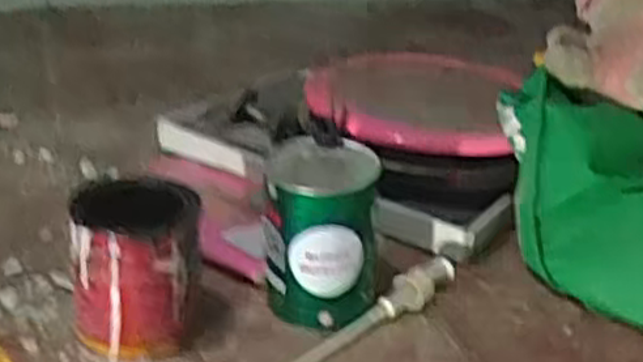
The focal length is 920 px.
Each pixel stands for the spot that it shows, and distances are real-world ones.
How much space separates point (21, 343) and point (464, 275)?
412 millimetres

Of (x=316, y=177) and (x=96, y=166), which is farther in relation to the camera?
(x=96, y=166)

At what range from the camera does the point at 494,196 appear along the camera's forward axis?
3.130 ft

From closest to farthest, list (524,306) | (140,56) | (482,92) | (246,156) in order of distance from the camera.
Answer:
(524,306) → (246,156) → (482,92) → (140,56)

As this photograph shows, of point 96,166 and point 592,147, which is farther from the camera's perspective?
point 96,166

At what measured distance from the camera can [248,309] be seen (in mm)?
816

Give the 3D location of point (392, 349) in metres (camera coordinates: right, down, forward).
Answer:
(0.060, 0.142, 0.782)

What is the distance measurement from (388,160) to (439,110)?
0.305m

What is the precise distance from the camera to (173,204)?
2.412ft

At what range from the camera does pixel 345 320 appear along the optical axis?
80.8 centimetres

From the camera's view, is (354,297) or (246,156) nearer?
(354,297)

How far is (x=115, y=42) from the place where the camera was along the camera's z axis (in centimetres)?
150.3

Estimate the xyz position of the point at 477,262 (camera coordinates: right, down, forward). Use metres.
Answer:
(0.155, 0.080, 0.921)

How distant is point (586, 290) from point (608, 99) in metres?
0.188

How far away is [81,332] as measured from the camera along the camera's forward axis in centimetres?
75.3

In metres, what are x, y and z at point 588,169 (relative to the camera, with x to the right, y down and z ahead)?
(0.249, -0.011, 0.861)

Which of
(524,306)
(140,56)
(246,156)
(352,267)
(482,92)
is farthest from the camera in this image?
(140,56)

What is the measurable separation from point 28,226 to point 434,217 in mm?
406

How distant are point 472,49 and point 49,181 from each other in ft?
3.521

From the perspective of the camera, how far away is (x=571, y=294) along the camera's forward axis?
88.5 cm

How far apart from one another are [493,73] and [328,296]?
18.28 inches

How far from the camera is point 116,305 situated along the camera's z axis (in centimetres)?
72.4

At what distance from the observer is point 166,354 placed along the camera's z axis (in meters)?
0.743
